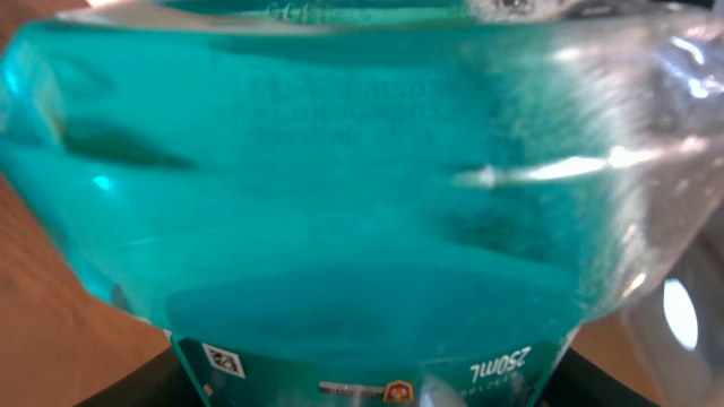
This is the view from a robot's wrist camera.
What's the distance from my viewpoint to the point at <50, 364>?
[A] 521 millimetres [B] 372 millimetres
[B]

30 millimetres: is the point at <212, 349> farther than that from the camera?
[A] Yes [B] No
[A]

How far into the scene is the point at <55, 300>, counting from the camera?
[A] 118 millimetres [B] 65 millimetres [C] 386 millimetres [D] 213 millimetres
[C]

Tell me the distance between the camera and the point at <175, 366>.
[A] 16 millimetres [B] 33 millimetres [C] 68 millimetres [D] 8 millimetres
[C]

